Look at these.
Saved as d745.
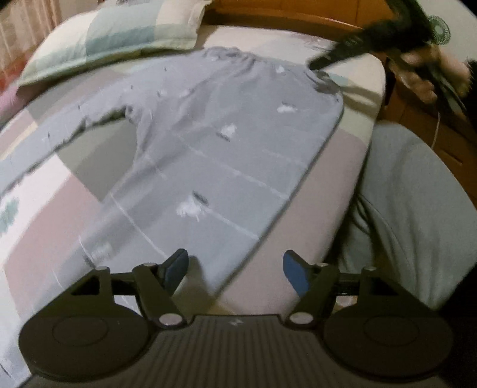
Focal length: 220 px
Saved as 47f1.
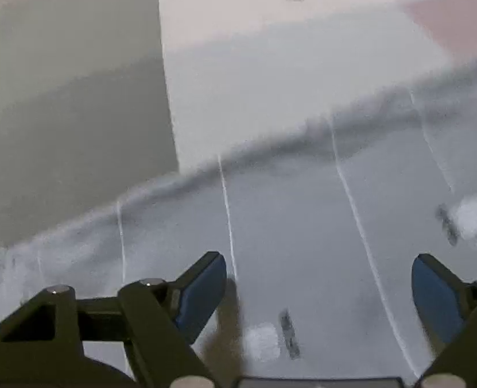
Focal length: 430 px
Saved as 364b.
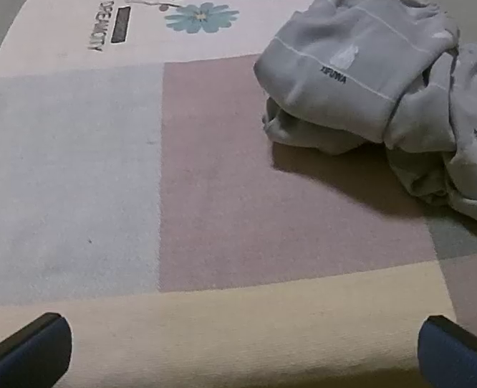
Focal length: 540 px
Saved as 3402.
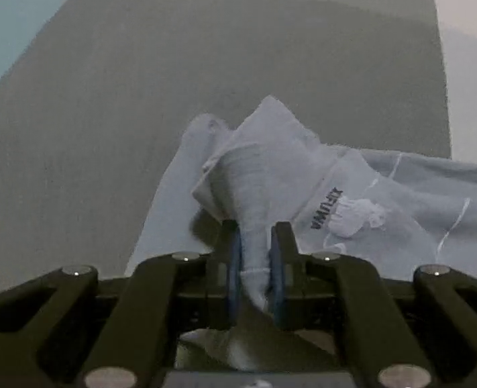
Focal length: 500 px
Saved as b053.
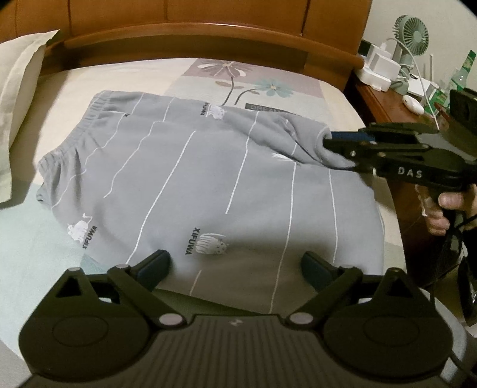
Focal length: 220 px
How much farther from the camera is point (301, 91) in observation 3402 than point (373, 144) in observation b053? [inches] 3.7 in
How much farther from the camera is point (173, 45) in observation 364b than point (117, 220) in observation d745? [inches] 3.6 in
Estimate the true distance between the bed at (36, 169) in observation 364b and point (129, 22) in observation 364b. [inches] 4.7 in
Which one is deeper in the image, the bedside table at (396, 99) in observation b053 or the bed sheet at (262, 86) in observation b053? the bedside table
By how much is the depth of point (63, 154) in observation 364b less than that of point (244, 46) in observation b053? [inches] 5.3 in
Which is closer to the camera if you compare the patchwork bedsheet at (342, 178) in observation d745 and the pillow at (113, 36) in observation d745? the patchwork bedsheet
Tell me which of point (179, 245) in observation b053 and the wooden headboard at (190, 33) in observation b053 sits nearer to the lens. point (179, 245) in observation b053
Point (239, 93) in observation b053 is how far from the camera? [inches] 10.9 in
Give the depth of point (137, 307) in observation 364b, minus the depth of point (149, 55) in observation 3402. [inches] -3.7 in
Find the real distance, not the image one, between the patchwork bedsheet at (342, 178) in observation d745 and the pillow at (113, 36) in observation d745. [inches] 26.0 in
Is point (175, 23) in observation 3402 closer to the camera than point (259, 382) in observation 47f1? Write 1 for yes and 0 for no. 0
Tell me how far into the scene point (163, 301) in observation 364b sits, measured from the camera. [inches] 6.7 in
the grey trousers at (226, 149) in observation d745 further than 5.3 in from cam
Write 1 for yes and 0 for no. 1
